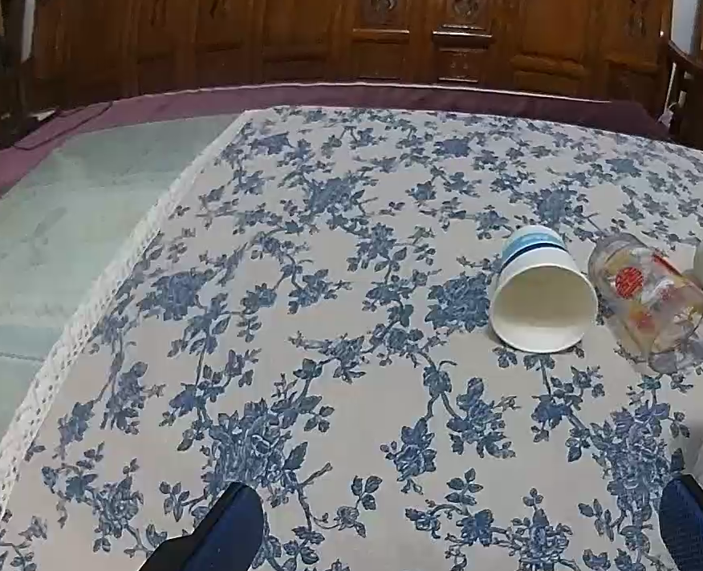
Of point column 417, row 533 and point column 142, row 433, the more distant from the viewpoint is point column 142, row 433.
Of point column 412, row 195 and point column 676, row 512, the more distant from the viewpoint is point column 412, row 195.
Of point column 340, row 115 and point column 334, row 72, the more distant from the viewpoint is point column 334, row 72.
The z-distance from the camera to point column 420, row 87 is 122.2 centimetres.
The direct distance between point column 420, row 87 and point column 412, row 195 works out to 84.1 centimetres.
